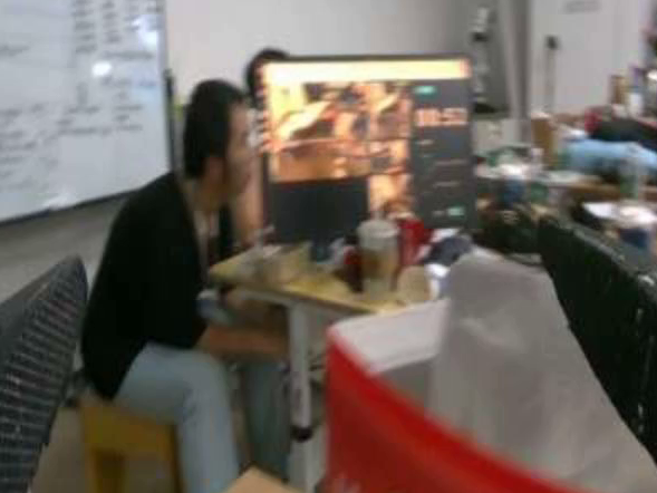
### Estimate the camera's range to point 64,238.
a) 11.3 ft
b) 4.1 ft
c) 5.8 ft
d) 8.1 ft
d

### Work out how far point 609,143 is from the camera's viewpoint.
a) 8.0 ft
b) 21.8 ft
c) 13.2 ft
d) 4.9 ft
a

### Report the depth value at point 224,316.
a) 3.7 ft
b) 5.4 ft
b

